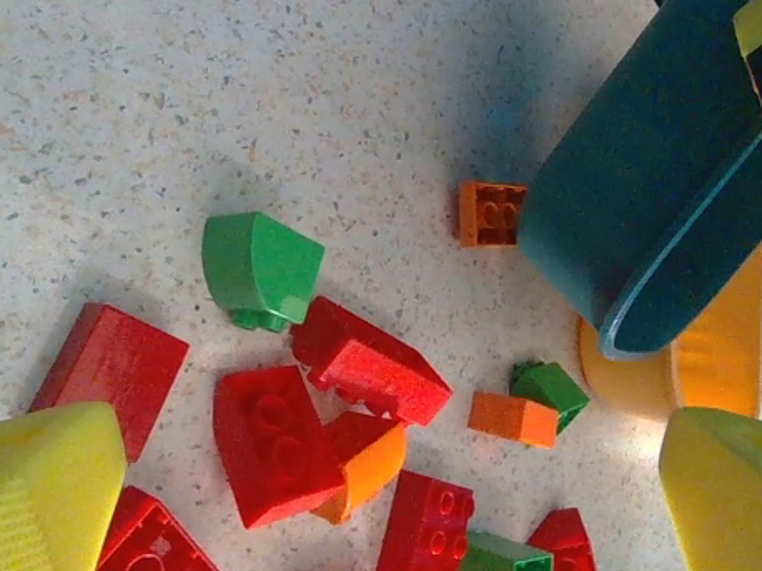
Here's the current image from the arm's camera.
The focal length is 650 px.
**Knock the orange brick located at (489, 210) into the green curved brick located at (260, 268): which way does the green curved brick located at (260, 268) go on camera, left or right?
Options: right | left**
left

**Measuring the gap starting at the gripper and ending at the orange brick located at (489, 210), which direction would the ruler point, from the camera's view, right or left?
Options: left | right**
right

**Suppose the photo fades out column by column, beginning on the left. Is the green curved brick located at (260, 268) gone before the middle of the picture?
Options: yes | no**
yes

